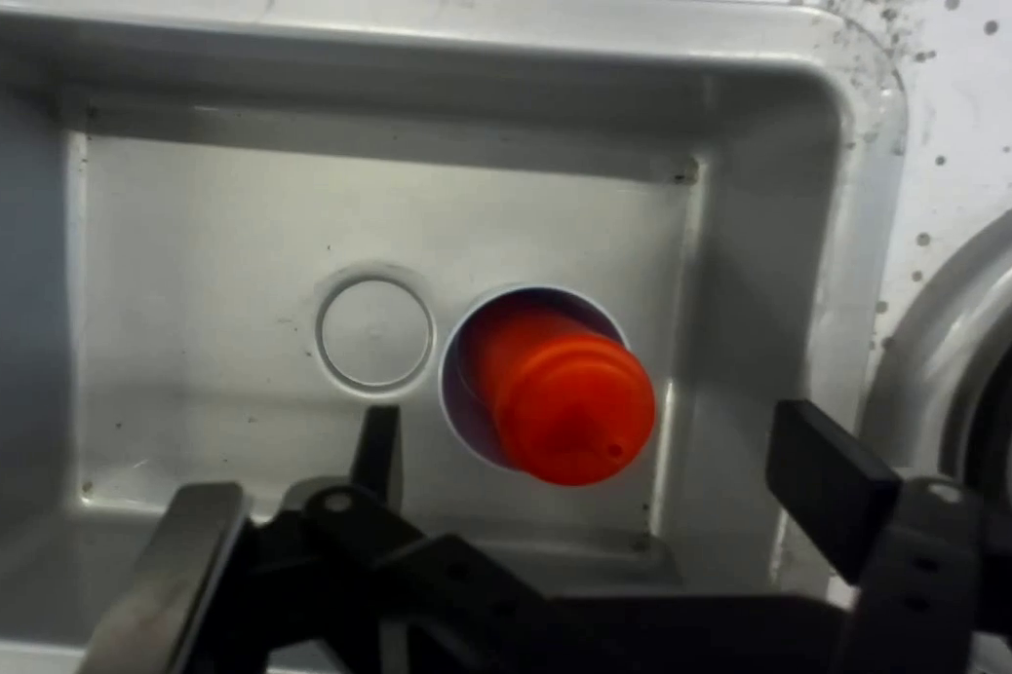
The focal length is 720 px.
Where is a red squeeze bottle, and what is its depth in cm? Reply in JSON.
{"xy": [558, 378], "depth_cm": 14.9}
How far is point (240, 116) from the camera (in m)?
0.237
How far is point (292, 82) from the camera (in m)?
0.211
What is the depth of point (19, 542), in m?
0.235
